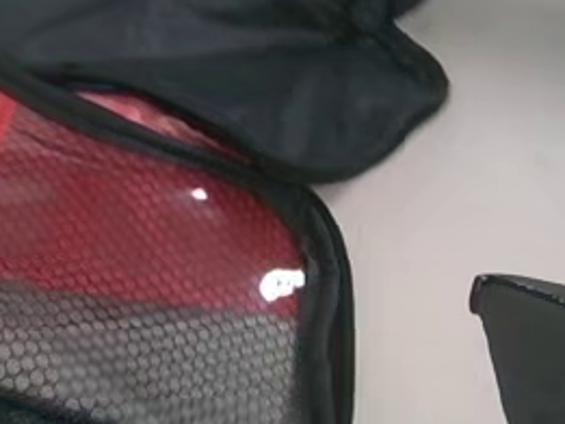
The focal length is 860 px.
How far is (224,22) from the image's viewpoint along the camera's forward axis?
0.32m

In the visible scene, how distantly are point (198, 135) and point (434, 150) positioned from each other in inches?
3.27

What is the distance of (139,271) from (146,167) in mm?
39

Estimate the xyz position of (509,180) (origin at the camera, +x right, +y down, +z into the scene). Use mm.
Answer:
(74, -10, 302)

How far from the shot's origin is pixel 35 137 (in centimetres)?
25.7

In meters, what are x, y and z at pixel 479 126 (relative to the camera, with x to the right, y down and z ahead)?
(0.067, -0.030, 0.318)

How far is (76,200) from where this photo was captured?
246mm

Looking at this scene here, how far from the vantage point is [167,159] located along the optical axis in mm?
265

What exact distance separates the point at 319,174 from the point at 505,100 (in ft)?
0.30

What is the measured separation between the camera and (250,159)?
0.27 m

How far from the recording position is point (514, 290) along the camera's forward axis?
103 millimetres

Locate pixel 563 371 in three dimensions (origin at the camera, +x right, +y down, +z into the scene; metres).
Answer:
(0.028, 0.016, 0.091)

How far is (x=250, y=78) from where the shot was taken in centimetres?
30.0

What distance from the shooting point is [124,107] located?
273 mm

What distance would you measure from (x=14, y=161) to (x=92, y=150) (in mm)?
24

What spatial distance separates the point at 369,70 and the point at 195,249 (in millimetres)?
110

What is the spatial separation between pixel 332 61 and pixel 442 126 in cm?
4.5

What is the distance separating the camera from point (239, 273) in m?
0.24
